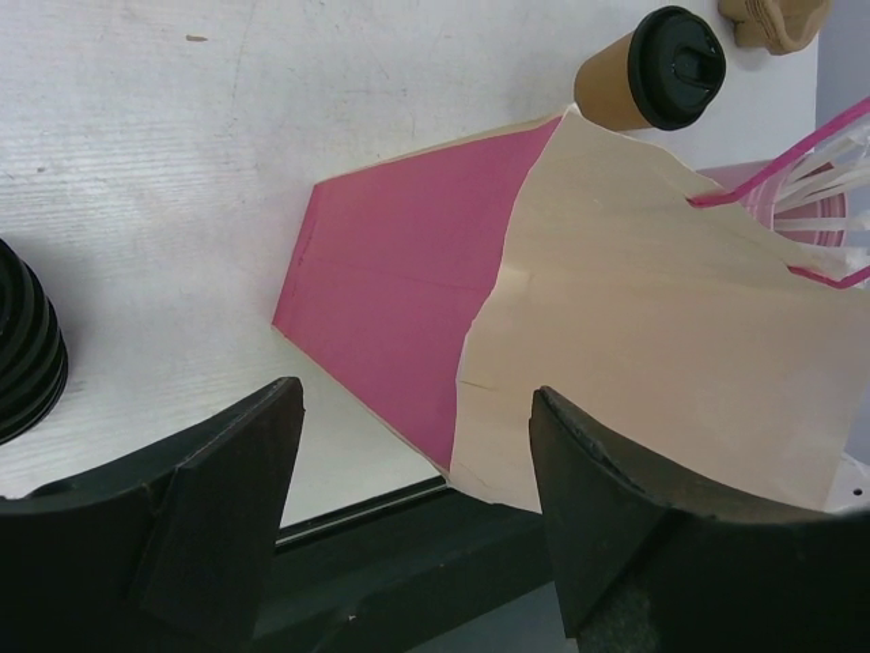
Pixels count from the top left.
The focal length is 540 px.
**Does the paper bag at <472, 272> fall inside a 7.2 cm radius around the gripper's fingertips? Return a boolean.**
True

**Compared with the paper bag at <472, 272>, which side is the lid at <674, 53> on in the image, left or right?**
Right

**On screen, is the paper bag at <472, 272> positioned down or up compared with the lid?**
Down

